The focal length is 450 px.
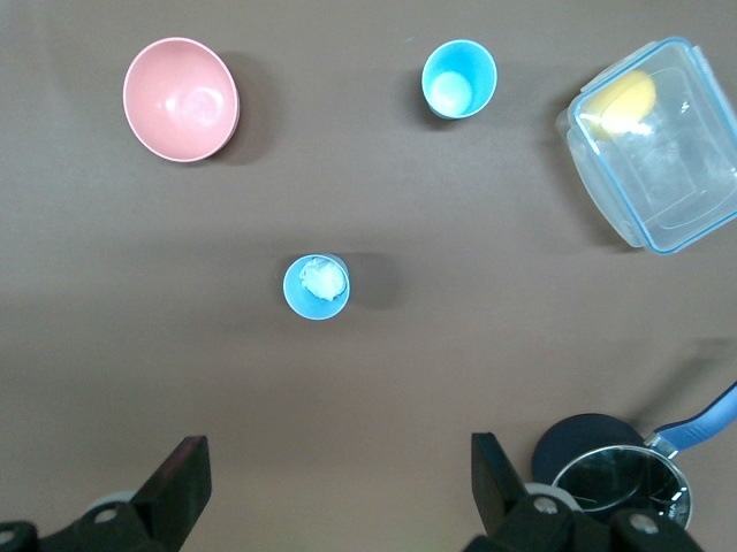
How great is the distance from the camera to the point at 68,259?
0.61m

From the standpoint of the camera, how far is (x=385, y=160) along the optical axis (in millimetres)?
558

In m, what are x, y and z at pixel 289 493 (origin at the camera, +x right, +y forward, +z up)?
(-0.121, 0.657, -0.321)

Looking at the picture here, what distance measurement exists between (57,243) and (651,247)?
0.75 metres

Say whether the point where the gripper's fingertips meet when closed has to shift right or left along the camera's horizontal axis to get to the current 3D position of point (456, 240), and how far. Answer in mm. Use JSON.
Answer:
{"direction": "right", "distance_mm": 120}

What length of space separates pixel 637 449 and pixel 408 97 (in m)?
0.51

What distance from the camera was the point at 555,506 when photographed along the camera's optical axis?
4.03 inches

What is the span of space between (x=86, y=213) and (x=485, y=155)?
528 millimetres

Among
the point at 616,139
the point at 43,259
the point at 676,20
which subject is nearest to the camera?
the point at 616,139

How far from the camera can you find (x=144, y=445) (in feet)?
2.15

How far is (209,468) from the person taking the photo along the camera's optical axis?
15.3cm

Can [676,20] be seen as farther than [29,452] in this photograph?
No

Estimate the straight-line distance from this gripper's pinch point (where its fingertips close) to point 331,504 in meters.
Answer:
0.57

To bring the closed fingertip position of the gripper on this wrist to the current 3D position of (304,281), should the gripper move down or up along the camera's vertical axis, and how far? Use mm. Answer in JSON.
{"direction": "up", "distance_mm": 55}

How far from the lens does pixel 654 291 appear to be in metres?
0.57

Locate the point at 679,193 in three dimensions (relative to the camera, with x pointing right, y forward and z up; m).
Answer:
(0.347, 0.496, 0.095)

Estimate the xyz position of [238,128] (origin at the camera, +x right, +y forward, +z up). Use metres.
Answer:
(-0.167, 0.559, 0.189)

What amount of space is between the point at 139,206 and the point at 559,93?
0.55m

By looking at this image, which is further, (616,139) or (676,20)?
(676,20)

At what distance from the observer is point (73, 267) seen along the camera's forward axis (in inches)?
23.97

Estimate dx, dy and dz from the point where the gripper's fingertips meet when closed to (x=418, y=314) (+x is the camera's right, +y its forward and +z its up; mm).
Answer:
(73, 429, 11)

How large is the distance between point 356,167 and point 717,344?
52.3 centimetres

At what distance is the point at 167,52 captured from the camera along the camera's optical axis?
505 millimetres

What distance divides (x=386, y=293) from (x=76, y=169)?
44.1 centimetres

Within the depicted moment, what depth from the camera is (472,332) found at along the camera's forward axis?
59.4cm

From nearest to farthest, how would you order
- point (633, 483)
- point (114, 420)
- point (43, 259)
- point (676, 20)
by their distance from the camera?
1. point (676, 20)
2. point (633, 483)
3. point (43, 259)
4. point (114, 420)

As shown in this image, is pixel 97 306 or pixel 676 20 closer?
pixel 676 20
